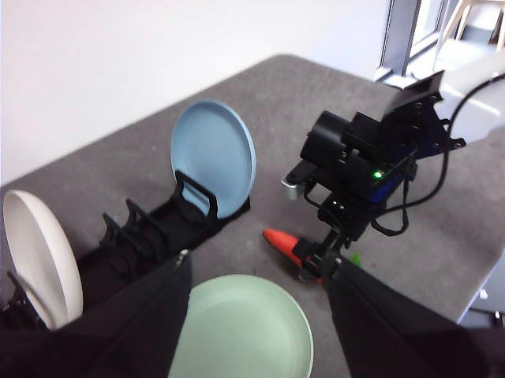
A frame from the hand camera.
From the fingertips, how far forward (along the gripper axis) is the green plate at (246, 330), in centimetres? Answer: 26.4
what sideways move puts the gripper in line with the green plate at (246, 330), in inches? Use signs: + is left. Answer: 0.6
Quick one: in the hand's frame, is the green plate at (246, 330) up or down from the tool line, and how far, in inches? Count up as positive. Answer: -10.6
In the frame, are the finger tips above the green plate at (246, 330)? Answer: yes
